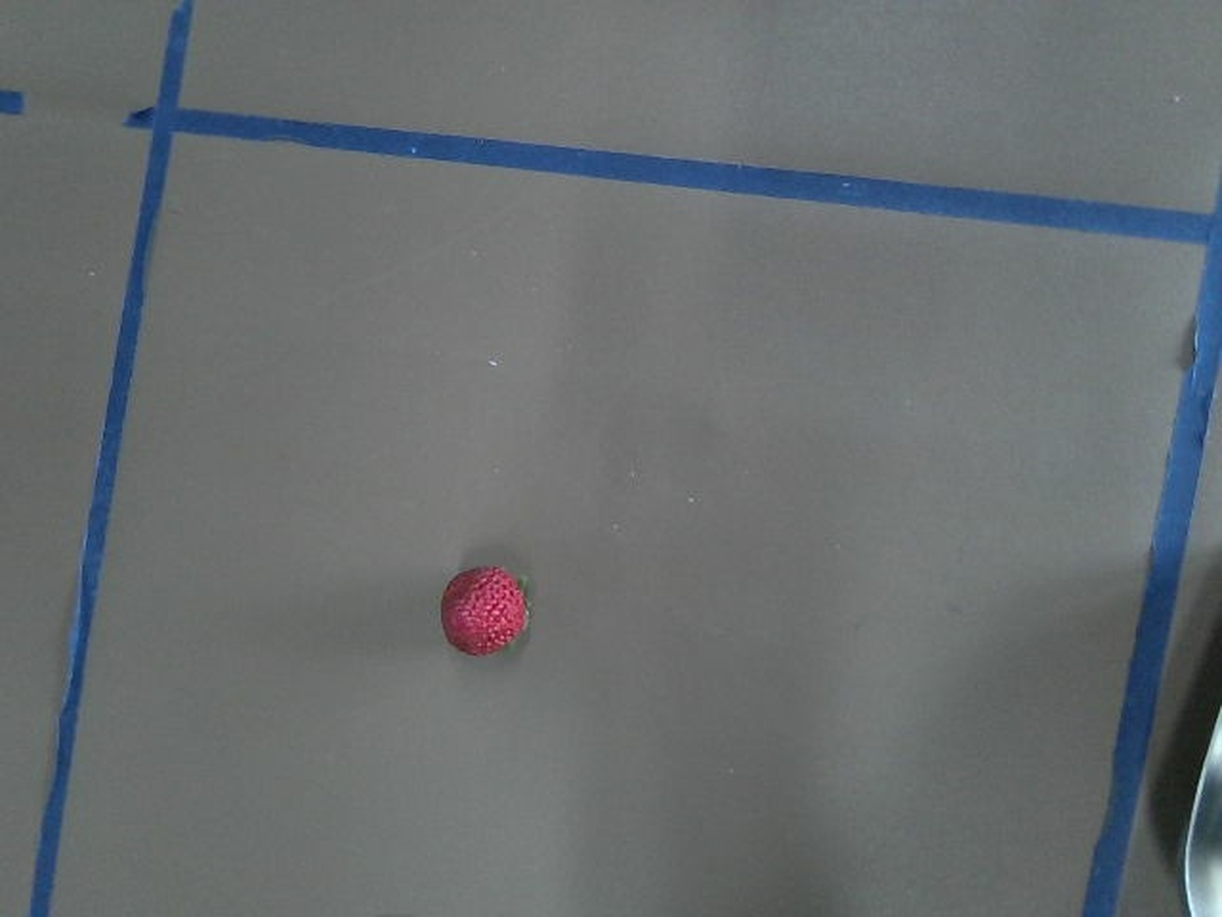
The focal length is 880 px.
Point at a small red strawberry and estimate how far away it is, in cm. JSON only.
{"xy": [485, 612], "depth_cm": 30.9}
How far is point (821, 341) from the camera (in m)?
0.311
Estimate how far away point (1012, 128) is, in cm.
29.9
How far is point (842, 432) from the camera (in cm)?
30.9
